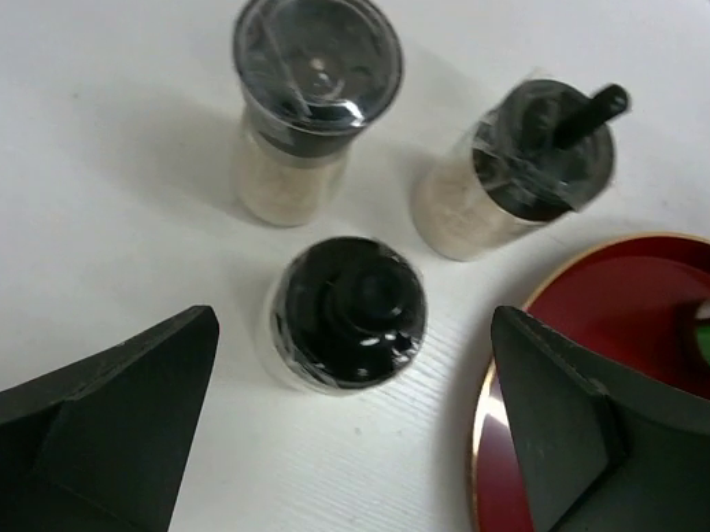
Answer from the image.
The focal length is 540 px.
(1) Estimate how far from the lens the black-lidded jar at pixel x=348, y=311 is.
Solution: roughly 17.2 centimetres
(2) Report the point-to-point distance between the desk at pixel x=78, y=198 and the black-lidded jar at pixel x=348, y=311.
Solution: roughly 19.2 centimetres
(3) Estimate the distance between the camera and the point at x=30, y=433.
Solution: roughly 7.2 centimetres
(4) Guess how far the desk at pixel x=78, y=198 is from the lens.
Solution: roughly 28.7 centimetres
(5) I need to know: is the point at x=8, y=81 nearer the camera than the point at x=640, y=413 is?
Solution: no
